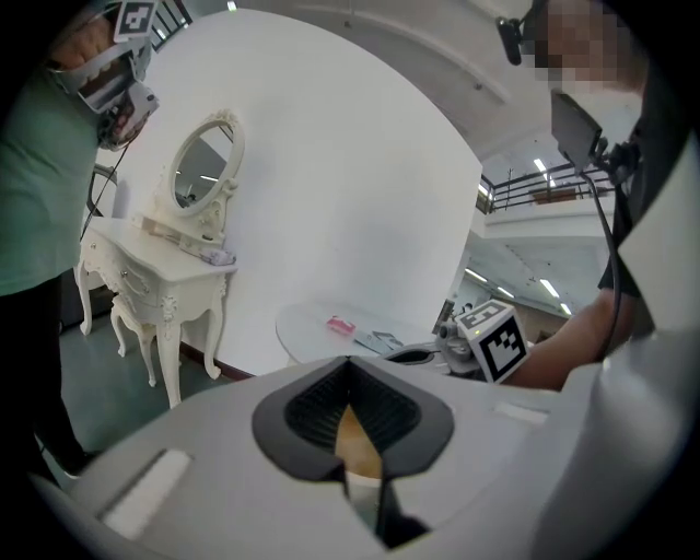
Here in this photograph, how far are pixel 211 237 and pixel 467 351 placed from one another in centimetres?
98.5

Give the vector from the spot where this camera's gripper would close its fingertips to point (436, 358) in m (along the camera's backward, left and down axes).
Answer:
(-0.066, -0.100, 0.044)

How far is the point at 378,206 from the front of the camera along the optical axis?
83.3 cm

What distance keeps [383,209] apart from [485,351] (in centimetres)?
84.2

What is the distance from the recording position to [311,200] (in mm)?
789

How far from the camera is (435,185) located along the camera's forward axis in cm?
85.5

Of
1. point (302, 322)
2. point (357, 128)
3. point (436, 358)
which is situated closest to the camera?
point (436, 358)

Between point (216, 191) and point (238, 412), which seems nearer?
point (238, 412)

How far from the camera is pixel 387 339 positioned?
607 millimetres

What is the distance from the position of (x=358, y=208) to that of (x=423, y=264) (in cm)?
48.9

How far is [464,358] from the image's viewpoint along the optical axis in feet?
0.480

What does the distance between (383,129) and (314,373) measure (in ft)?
3.848

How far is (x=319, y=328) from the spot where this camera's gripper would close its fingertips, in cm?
42.5

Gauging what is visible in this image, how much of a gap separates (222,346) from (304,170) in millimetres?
1135

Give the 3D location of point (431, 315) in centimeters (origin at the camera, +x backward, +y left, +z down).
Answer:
(-97.1, -52.6, 23.4)

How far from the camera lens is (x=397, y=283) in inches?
35.80

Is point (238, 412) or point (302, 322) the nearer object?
point (238, 412)

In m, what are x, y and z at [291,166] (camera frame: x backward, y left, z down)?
(-0.747, 0.296, -0.587)

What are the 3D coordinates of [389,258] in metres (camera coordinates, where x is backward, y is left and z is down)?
(-0.883, -0.227, -0.109)

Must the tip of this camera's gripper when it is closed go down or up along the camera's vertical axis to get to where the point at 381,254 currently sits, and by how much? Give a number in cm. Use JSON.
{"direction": "up", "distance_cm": 18.5}

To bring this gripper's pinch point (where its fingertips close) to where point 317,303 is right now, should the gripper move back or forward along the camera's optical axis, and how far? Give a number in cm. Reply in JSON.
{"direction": "forward", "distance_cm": 64.0}

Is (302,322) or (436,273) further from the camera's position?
(436,273)

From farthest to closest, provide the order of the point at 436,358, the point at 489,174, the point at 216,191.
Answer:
the point at 489,174 → the point at 216,191 → the point at 436,358

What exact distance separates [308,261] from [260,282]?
28.4cm

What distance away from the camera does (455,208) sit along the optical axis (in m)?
0.894

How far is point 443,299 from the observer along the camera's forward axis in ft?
3.173

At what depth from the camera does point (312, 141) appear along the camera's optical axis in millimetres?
735
